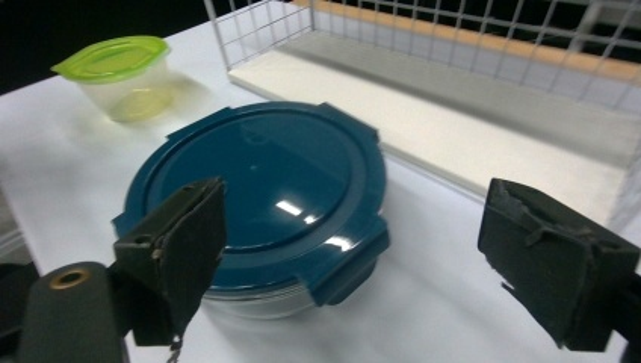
What is the direct line distance between the yellow-green lid at column 121, row 77 and the point at column 387, row 156? A rough figure will do.
Answer:
11 inches or so.
What is the direct line distance between the point at column 398, row 67 and the dark blue clip-on lid at column 259, row 201? A rough figure will do.
Answer:
11 inches or so.
What is the direct line distance between the point at column 238, row 209 and the point at column 142, row 105? A rough figure will do.
Answer:
10 inches or so.
What is the direct line distance between the point at column 200, row 212 and the point at column 111, row 99? A rough figure will do.
Answer:
13 inches or so.
Give me the range from the camera to the dark blue clip-on lid at column 259, row 201. A rough figure will do.
Answer:
I'd estimate 7 inches.
Tell me whether the yellow-green lid at column 121, row 77 is closer to the camera than the point at column 200, row 212.
Answer:
Nope
Is the separation between the point at column 235, row 162 and the camera under 10 inches?
Answer:
Yep
